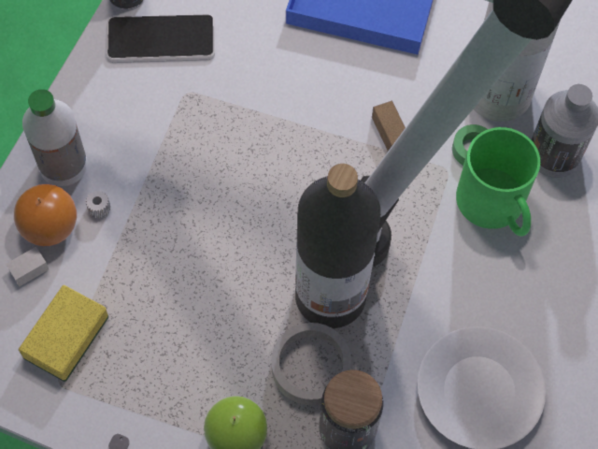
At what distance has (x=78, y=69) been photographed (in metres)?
1.588

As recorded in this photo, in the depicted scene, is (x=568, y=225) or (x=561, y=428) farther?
(x=568, y=225)

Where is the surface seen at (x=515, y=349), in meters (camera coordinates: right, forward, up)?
(0.258, 1.410, -0.149)

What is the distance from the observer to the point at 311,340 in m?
1.427

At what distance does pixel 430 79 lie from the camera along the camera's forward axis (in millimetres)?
1589

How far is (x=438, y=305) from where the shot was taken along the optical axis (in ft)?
4.754

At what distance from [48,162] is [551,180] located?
63.9cm

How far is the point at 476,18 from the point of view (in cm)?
163.3

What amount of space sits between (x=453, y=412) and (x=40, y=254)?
1.749 ft

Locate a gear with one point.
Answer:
[100, 200]

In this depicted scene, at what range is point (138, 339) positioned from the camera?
1425 millimetres

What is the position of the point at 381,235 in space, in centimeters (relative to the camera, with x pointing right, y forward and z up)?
(10.1, 145.0, -1.3)

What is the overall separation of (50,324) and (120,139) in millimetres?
276

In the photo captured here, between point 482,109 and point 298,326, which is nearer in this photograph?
point 298,326

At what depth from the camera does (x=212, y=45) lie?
1.598 m

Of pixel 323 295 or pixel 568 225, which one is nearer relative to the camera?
pixel 323 295

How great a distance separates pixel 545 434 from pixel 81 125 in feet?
2.312

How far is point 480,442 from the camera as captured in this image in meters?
1.360

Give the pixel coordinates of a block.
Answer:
(27, 267)
